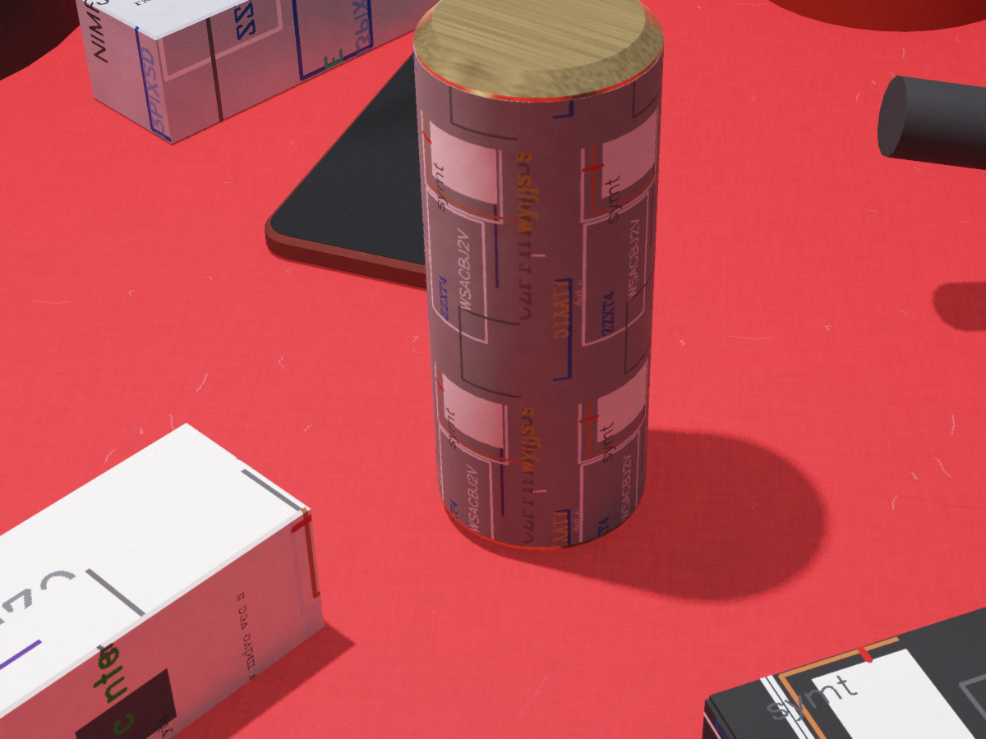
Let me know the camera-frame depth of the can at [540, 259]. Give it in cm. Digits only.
38.4

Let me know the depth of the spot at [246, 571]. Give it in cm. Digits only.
39.3

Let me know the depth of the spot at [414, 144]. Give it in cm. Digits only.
57.9

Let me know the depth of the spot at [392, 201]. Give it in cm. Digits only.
55.3

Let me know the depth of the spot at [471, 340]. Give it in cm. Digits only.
40.4

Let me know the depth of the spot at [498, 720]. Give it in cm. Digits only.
40.1

